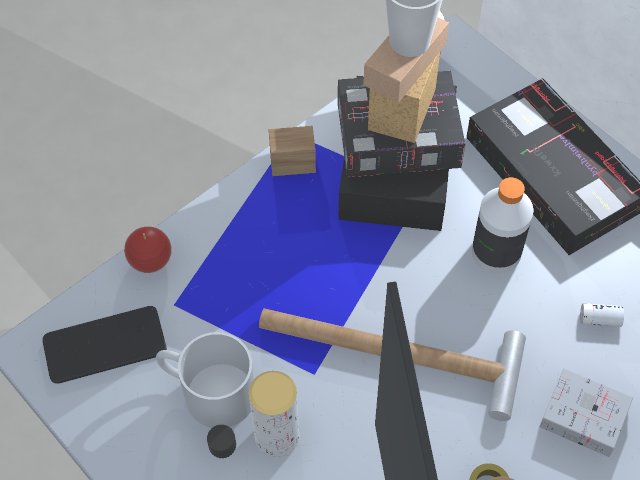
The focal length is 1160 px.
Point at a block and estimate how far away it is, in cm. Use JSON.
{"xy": [292, 150], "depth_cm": 153.6}
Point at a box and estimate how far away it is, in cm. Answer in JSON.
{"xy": [394, 152], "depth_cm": 146.0}
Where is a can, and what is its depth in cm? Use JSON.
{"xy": [274, 413], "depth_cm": 126.0}
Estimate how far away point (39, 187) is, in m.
2.56
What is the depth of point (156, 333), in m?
1.45
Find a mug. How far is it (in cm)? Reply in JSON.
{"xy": [213, 376], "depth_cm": 142.2}
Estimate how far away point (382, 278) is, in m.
1.50
